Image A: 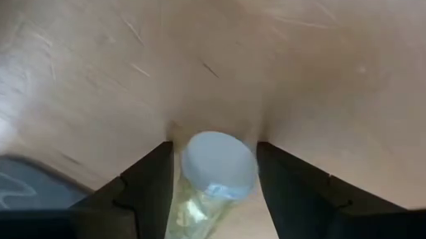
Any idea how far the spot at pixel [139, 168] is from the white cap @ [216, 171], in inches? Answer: 1.2 inches
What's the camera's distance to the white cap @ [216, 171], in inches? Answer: 3.9 inches
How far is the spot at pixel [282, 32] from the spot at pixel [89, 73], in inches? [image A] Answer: 2.5 inches
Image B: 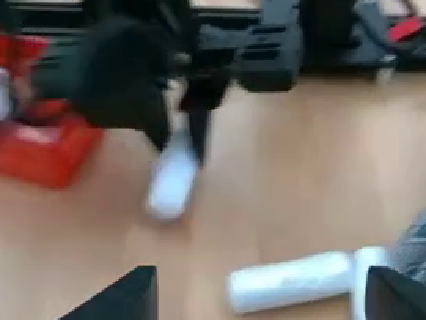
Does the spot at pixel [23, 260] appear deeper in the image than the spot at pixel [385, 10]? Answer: nope
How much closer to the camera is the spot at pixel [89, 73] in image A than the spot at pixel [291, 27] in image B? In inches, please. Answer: 9.2 inches
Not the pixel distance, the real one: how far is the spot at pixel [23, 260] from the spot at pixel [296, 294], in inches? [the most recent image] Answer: 7.2 inches
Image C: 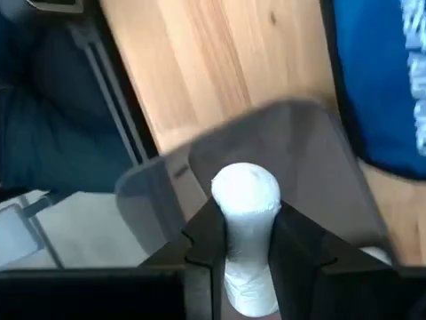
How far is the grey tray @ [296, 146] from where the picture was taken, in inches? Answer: 8.4 inches
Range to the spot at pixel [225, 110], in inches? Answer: 8.7 inches
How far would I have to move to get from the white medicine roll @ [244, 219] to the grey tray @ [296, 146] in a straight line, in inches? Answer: 5.5 inches
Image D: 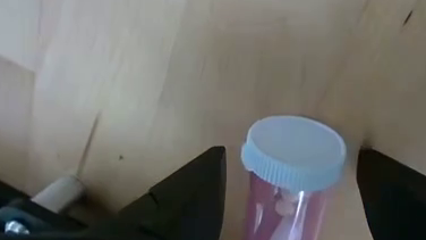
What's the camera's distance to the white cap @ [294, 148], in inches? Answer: 3.9 inches
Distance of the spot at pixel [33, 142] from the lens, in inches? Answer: 6.0 inches
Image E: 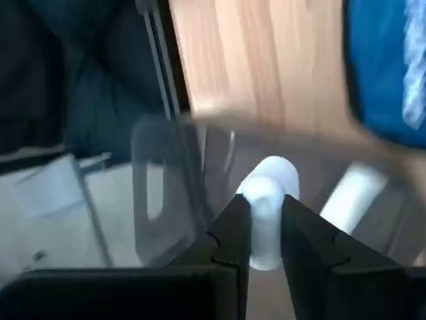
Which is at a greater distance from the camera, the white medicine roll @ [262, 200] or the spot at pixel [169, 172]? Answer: the spot at pixel [169, 172]
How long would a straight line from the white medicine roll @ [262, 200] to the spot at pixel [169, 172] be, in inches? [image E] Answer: 9.3 inches
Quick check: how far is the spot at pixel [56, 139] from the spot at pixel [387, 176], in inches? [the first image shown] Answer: 5.3 inches
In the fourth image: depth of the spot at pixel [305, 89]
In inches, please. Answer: 4.2 inches
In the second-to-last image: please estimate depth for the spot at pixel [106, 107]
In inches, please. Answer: 5.3 inches
